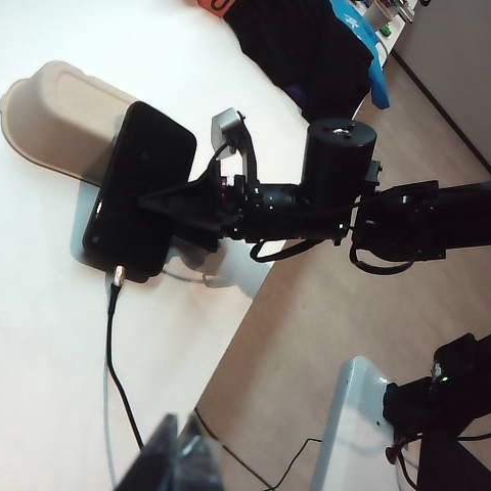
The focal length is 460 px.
**How wide does the hand have to open to take the pale pulp tray? No need to be exact.**
11 centimetres wide.

**From where this photo was taken, how far away is the pale pulp tray? No need to be exact.**
Depth: 42 centimetres.

